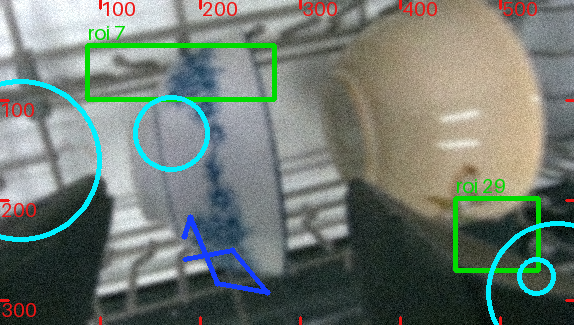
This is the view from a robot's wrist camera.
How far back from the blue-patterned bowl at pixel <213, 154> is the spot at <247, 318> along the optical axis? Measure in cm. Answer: 19.6 centimetres
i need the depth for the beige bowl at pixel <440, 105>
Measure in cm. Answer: 19.3 centimetres
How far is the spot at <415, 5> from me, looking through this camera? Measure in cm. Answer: 21.4 centimetres
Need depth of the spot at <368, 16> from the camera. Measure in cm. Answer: 31.7 centimetres
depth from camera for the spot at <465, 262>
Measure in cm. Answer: 8.4 centimetres
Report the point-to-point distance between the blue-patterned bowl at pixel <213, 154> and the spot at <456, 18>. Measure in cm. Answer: 12.2 centimetres
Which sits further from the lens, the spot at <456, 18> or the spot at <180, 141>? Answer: the spot at <456, 18>
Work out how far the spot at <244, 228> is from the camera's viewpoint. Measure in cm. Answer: 17.2 centimetres
